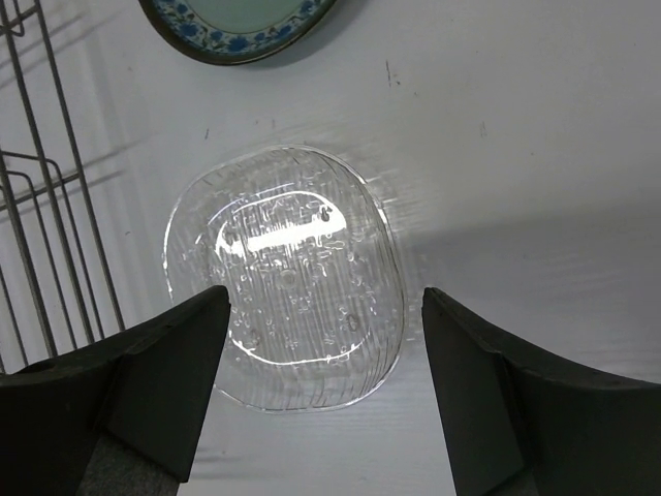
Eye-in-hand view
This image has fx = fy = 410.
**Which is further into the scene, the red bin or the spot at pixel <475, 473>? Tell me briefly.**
I can't tell, because I don't see any red bin.

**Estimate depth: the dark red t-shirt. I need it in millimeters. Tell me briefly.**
I can't tell, because I don't see any dark red t-shirt.

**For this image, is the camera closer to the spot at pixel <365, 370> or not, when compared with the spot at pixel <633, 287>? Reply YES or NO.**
NO

